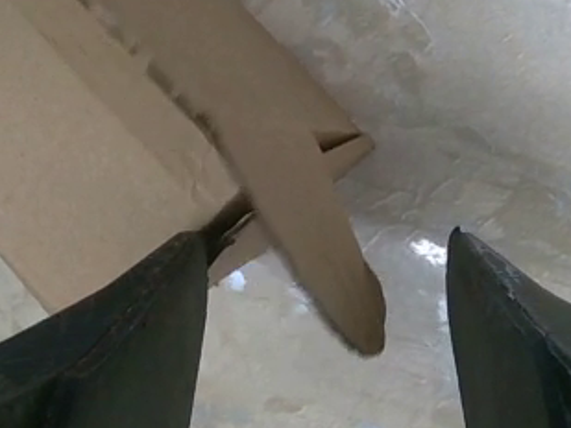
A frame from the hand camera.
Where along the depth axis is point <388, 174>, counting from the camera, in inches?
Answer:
9.4 inches
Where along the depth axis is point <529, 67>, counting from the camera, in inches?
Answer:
8.5 inches
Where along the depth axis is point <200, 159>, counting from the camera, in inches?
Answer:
5.6 inches
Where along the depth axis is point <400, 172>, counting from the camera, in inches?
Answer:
9.3 inches
